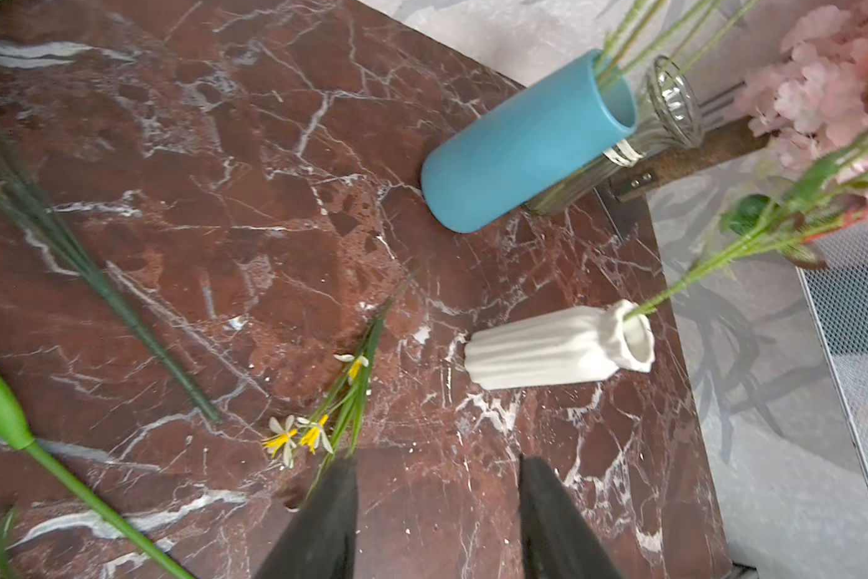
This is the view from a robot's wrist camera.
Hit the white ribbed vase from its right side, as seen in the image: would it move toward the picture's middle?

Yes

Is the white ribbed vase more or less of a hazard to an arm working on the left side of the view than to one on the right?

Less

